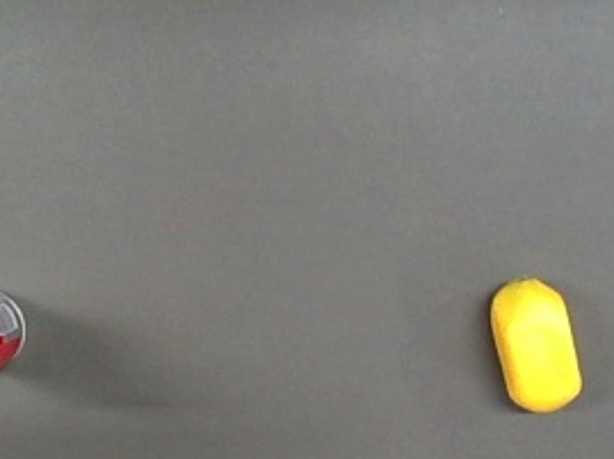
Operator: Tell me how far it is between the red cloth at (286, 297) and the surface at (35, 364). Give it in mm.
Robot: Not in this picture
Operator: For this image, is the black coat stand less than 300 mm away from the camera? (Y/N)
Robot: No black coat stand in this image
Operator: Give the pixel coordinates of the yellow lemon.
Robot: (535, 343)
